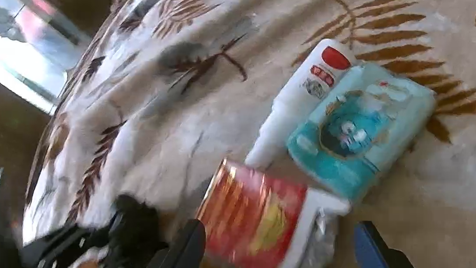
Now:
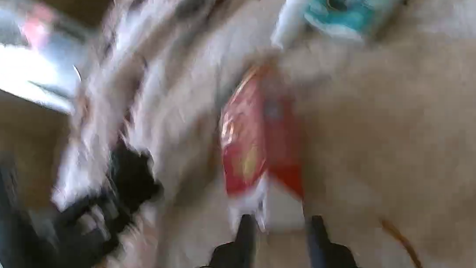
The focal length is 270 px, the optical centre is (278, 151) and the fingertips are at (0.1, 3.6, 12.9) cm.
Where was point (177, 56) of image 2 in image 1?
[149, 123]
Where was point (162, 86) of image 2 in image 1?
[130, 152]
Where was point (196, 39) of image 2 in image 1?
[172, 108]
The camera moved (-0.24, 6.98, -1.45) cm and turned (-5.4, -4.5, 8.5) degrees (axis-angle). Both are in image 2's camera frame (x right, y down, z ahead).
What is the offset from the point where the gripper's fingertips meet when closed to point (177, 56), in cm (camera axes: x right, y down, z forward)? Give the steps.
In image 1: (149, 123)
Lens distortion: too large to triangulate
Depth by eye ~ 26.0 cm
Right of the camera ~ -10.8 cm
Down from the camera ~ -10.1 cm
From the fingertips = (right, down, depth) - fingertips = (-10.8, -10.1, 26.0) - (0.1, 3.6, 12.9) = (-10.9, -13.7, 13.1) cm
Between the fingers? no
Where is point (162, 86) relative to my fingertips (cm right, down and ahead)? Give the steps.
In image 1: (130, 152)
Lens distortion: too large to triangulate
Depth by eye ~ 26.4 cm
Right of the camera ~ -12.5 cm
Down from the camera ~ -7.0 cm
From the fingertips = (right, down, depth) - fingertips = (-12.5, -7.0, 26.4) - (0.1, 3.6, 12.9) = (-12.6, -10.6, 13.5) cm
Between the fingers? no
